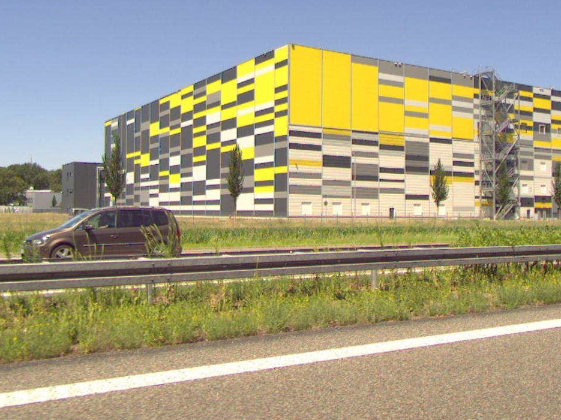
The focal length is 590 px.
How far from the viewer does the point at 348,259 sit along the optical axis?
9.40 metres

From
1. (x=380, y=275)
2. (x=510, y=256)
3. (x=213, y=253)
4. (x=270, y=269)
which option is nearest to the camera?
(x=213, y=253)

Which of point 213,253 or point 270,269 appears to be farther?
point 270,269

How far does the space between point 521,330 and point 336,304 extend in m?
2.15

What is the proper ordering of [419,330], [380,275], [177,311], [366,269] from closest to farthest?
[419,330]
[177,311]
[366,269]
[380,275]

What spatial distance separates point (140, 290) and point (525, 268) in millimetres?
7669

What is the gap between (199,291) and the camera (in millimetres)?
8847

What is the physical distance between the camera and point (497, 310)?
329 inches

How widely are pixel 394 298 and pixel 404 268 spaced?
359 centimetres

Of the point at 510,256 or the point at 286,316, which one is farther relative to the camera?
the point at 510,256

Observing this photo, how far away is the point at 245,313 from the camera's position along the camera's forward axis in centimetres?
696

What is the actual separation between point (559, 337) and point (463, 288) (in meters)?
2.65

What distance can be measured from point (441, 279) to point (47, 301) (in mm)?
6276

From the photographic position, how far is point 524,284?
33.0ft

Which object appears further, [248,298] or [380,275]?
[380,275]

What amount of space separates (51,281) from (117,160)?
189ft

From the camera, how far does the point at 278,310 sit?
7056mm

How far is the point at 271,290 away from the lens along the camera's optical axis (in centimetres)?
866

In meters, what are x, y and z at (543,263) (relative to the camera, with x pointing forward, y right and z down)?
(12.50, 5.29, 1.04)

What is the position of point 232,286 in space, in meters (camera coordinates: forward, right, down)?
(9.16, -0.76, 1.14)

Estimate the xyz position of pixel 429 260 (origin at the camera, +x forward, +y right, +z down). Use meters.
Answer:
(10.37, 2.51, 0.83)

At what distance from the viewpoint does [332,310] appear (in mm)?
7685

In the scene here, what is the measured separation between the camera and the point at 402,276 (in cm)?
1009
